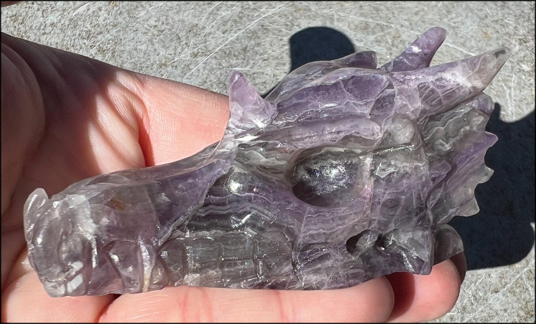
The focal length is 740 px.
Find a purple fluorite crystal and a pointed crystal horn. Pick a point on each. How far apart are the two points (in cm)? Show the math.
Purple fluorite crystal: at (287, 185), depth ≈ 19.1 cm
Pointed crystal horn: at (445, 83), depth ≈ 18.7 cm
Offset in the image plane ≈ 4.7 cm
Depth offset = 19.1 - 18.7 = 0.4 cm
Distance = √(offset in the image plane² + depth offset²) = √(4.7² + 0.4²) = 4.7 cm
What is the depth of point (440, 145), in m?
0.192
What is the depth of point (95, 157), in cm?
21.4
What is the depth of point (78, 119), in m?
0.215
